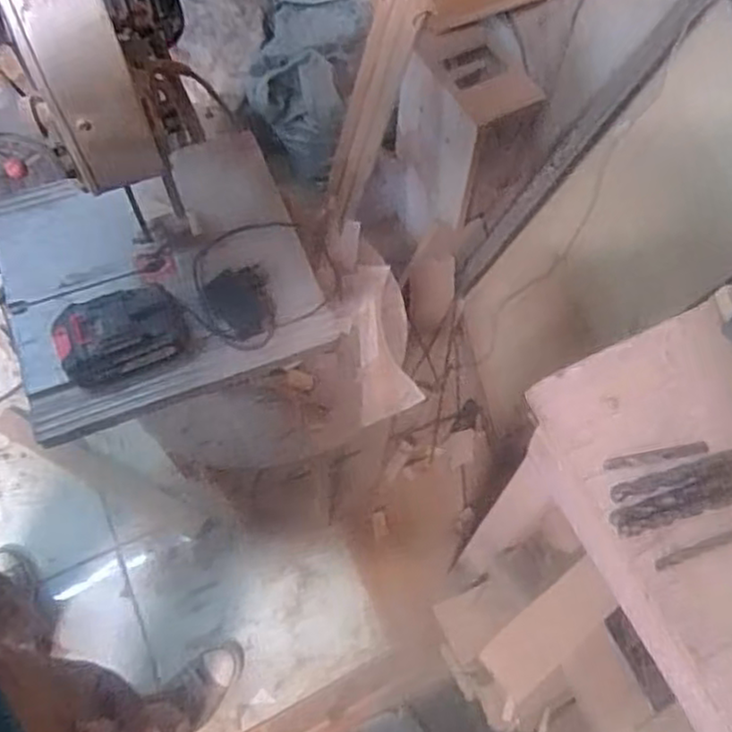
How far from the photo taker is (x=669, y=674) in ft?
1.684

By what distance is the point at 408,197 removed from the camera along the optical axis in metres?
1.528

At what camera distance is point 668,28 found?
3.201ft

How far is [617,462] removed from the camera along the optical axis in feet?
1.768

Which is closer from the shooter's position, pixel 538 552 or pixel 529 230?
pixel 538 552

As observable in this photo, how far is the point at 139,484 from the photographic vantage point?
4.651 ft

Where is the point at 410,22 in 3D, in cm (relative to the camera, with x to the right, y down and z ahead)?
(7.2, -54.7, 107.5)

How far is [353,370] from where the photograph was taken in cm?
100.7

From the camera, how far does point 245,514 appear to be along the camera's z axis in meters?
1.423

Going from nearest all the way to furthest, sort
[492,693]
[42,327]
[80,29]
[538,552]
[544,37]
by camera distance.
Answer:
[80,29]
[42,327]
[538,552]
[492,693]
[544,37]

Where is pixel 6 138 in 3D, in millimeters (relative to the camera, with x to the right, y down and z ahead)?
(-601, -386, 1194)

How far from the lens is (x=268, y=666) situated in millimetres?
1287

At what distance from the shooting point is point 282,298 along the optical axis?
0.744m

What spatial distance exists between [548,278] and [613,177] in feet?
0.812

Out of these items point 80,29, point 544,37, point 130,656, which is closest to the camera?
point 80,29

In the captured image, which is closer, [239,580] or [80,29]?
[80,29]

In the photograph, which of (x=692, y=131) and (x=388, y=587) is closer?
(x=692, y=131)

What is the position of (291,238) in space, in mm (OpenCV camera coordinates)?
(-81, -144, 777)

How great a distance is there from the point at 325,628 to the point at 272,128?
1056 millimetres

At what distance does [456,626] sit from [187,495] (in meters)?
0.627

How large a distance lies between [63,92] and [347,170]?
80.4 cm

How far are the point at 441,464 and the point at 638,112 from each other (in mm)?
755

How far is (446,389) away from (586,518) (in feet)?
3.258
